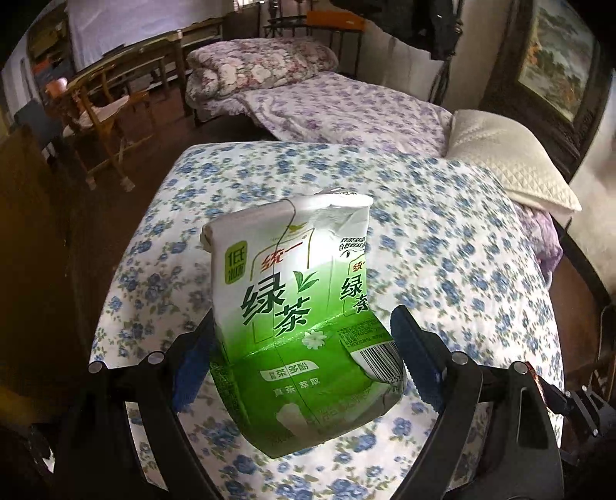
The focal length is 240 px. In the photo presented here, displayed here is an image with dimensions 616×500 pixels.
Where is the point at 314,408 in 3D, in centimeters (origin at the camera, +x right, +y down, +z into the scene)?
(0.2, 6.5, 7.9)

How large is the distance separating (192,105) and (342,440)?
1466mm

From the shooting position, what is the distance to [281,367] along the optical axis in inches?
3.66

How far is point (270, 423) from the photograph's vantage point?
0.244 ft

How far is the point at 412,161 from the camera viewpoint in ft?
0.945

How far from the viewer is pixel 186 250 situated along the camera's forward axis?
19.6 cm

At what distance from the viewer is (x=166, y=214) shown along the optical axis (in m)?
0.218

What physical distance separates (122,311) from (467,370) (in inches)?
9.43

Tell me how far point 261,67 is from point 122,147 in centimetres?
100.7

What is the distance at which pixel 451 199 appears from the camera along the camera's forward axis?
25.0 cm

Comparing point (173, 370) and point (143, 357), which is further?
point (143, 357)

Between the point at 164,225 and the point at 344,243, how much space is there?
7.83 inches

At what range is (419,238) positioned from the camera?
0.696 feet

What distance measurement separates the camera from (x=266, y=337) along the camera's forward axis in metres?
0.098

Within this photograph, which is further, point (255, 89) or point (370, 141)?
point (255, 89)

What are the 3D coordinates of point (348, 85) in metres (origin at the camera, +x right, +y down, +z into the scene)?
(0.209, -0.845, 1.020)

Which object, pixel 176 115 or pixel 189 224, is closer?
pixel 189 224

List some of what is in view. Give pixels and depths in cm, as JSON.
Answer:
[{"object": "crumpled green tea carton", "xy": [300, 323], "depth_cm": 10.4}, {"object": "flowered bedspread", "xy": [442, 250], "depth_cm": 20.4}]
